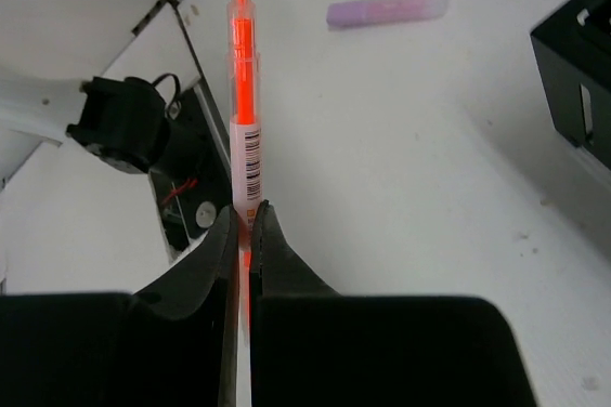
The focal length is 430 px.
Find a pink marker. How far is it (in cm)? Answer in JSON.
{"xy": [419, 5], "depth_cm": 38.1}
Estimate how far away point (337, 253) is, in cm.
36.8
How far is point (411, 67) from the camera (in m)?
0.380
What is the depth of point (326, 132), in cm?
41.5
